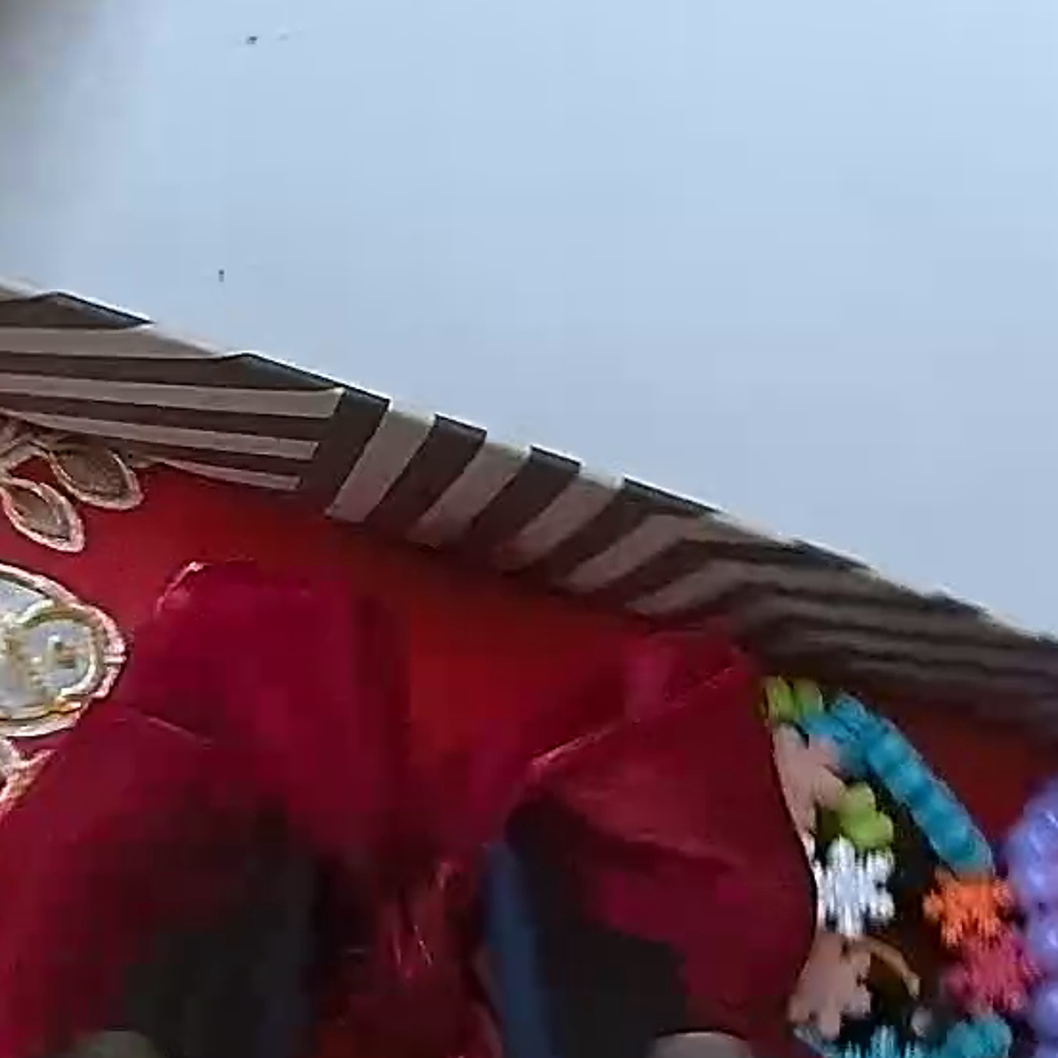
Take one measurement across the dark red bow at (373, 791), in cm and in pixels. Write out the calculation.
Physical span ≈ 4.4 cm
Endpoints: (373, 606), (373, 1026)
Span in pixels = 1026 - 606 = 420 px
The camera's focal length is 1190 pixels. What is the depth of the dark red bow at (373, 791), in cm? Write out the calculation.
Depth = focal length × physical span / span in pixels = 1190 × 4.4 / 420 = 12.5 cm
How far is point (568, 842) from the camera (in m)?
0.12
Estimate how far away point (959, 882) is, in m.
0.14
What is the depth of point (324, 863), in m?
0.11
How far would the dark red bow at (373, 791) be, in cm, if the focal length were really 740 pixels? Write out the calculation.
Depth = focal length × physical span / span in pixels = 740 × 4.4 / 420 = 7.8 cm
